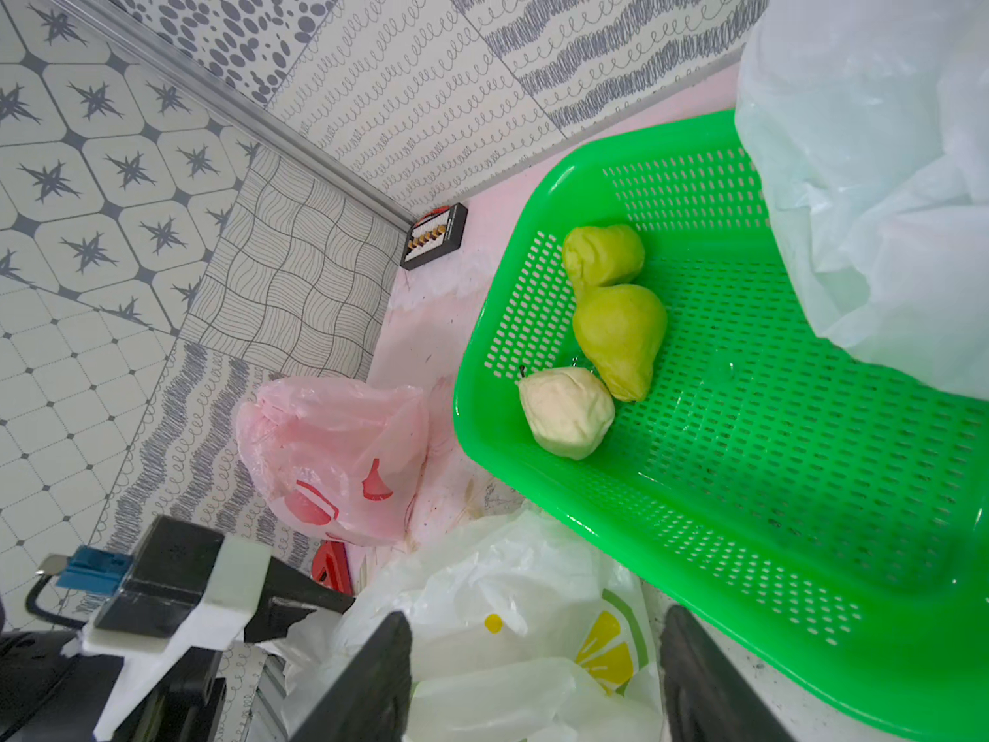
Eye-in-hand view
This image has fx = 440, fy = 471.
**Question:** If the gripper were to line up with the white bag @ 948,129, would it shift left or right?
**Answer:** right

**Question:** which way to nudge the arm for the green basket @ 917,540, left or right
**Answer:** right

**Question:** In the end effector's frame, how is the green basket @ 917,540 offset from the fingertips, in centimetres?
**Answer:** right: 20.3 cm, down: 8.5 cm, forward: 11.2 cm

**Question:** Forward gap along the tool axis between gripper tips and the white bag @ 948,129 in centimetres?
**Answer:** 13.4 cm

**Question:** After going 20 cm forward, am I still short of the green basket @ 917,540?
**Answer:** no

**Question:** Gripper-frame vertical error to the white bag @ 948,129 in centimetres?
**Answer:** up: 9.4 cm

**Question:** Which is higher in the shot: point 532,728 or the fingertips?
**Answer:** the fingertips

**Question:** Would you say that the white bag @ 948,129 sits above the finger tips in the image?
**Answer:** yes

